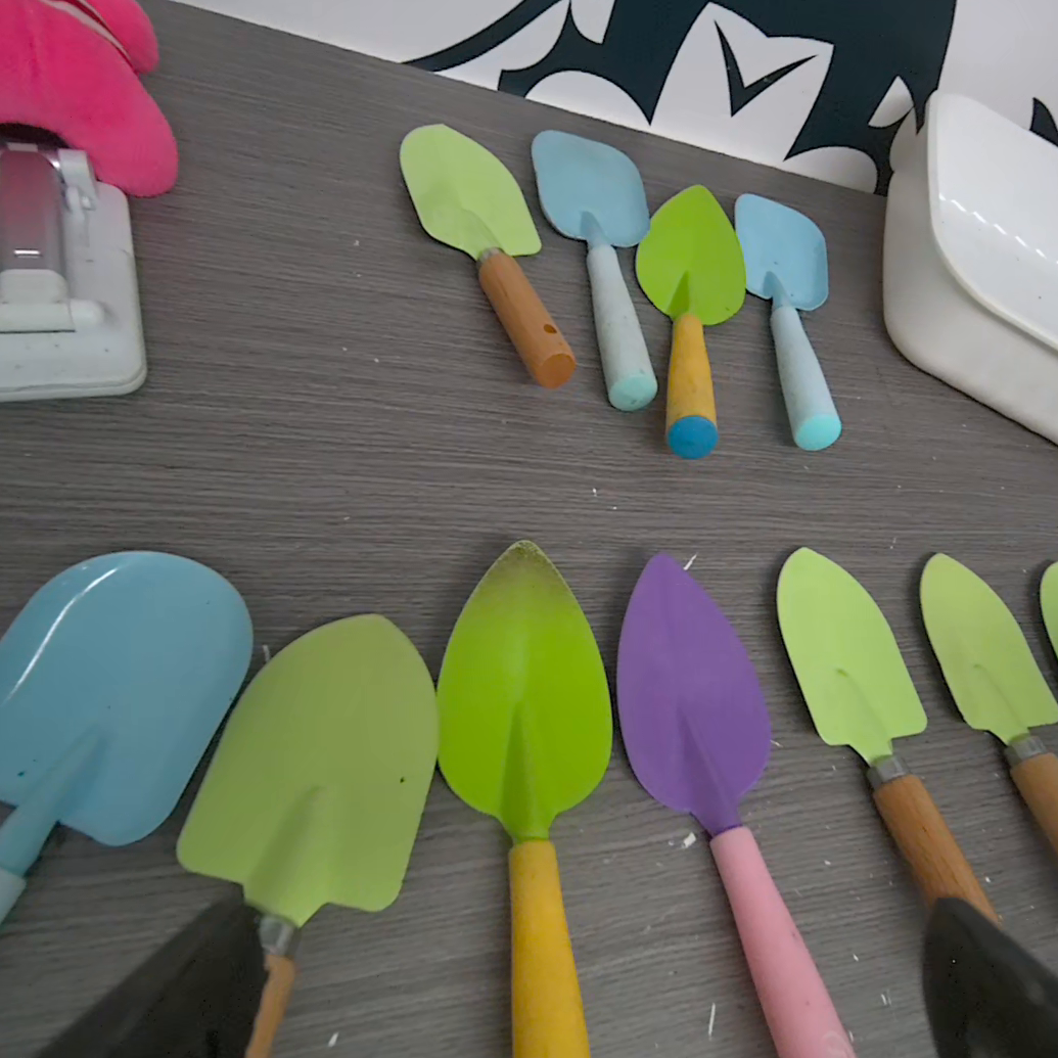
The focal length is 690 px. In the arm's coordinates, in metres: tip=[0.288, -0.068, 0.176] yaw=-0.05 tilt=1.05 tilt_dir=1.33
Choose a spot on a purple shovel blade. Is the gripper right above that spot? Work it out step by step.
Purple shovel blade: at (695, 725)
Going straight down, the gripper lands at: (423, 981)
Offset right in the picture ≈ 0.104 m
Offset up in the picture ≈ 0.088 m
Picture right, in the arm's axes = (cos(yaw), sin(yaw)) = (cos(-0.05), sin(-0.05)) = (0.999, -0.050)
Picture up, in the arm's axes = (-sin(yaw), cos(yaw)) = (0.050, 0.999)
Move = offset right · picture right + offset up · picture up = 0.104 · (0.999, -0.050) + 0.088 · (0.050, 0.999) = (0.108, 0.083) m
Goal = tip + move = (0.288, -0.068) + (0.108, 0.083) = (0.396, 0.015) m
Distance to move = √(0.108² + 0.083²) = 0.136 m
Lined up (within 0.02 m)? 0.136 ≥ 0.02, so no
